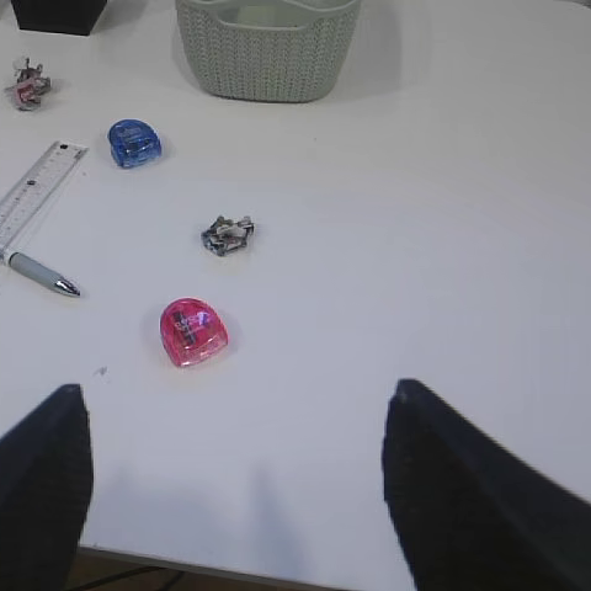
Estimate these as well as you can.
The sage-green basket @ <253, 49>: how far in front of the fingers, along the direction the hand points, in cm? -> Something like 41.1 cm.
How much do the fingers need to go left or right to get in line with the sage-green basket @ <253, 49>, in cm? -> Roughly 2.3 cm to the right.
